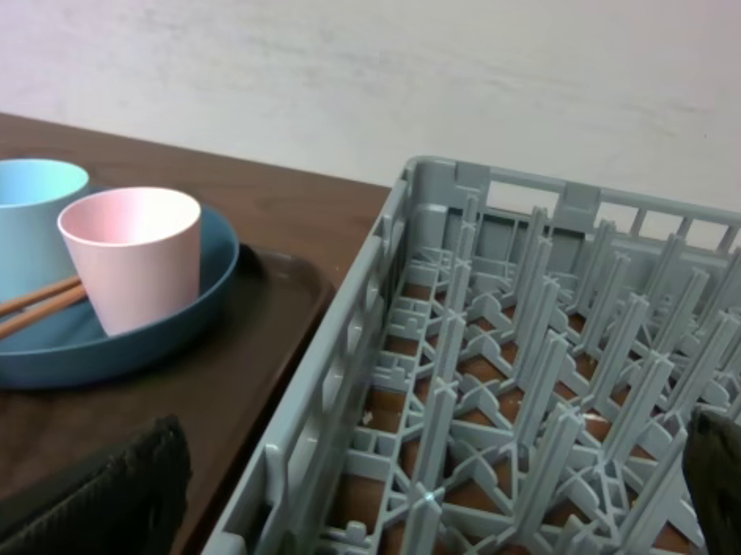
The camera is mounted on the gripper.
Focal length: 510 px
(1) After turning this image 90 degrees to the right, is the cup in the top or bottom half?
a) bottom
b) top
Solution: b)
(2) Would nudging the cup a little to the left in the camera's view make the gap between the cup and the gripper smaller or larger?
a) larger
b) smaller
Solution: a)
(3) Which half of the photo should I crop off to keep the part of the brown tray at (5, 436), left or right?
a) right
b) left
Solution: a)
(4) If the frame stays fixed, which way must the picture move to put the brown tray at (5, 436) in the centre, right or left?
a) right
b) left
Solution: a)
